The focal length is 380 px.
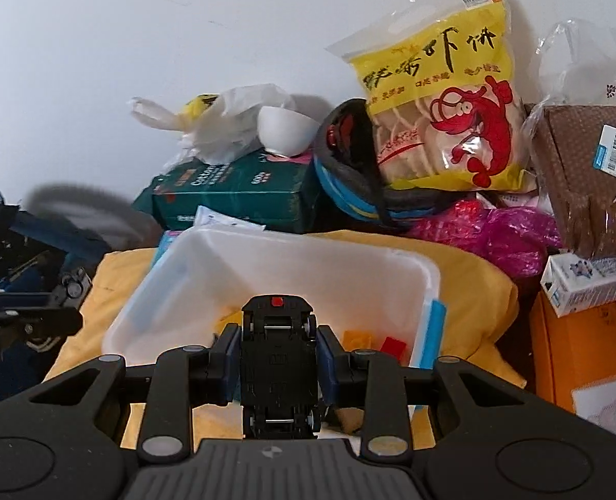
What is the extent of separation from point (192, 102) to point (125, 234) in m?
0.624

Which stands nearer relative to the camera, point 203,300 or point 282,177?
point 203,300

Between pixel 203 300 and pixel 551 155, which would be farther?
pixel 203 300

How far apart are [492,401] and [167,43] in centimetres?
71.7

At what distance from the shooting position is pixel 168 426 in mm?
61

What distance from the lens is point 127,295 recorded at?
505 mm

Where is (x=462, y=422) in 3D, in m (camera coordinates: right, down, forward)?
(0.029, 0.032, 0.063)

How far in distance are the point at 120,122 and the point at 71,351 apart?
0.524 meters

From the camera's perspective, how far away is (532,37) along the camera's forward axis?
1.349ft

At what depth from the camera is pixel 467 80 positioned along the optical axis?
395 mm

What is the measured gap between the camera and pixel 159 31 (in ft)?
1.873

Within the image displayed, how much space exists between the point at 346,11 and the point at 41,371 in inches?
33.74

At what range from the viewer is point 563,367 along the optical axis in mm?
284

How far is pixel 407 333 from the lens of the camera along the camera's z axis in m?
0.378

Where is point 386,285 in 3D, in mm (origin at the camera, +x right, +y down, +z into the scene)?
(74, 34, 354)

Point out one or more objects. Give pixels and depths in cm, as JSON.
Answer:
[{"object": "orange box", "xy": [601, 341], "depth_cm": 26.9}]

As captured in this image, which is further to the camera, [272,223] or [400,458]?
[272,223]

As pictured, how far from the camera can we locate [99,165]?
32.83 inches
